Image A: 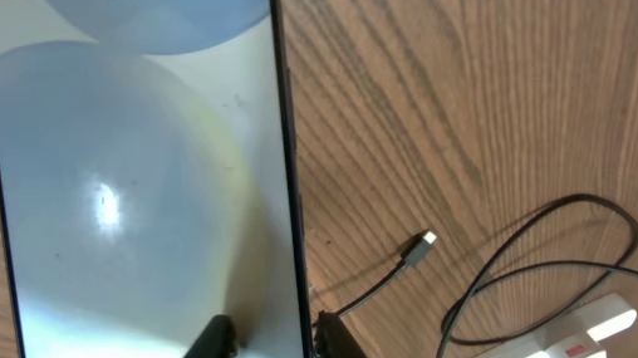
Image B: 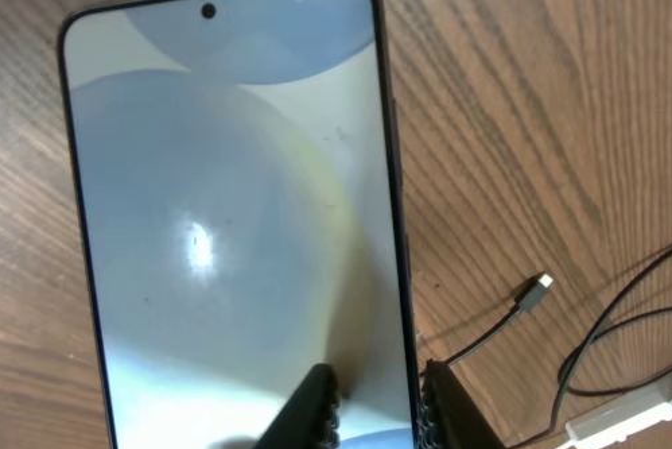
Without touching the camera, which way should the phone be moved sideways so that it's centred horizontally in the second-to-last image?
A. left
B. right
B
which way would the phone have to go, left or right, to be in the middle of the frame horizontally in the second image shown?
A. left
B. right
B
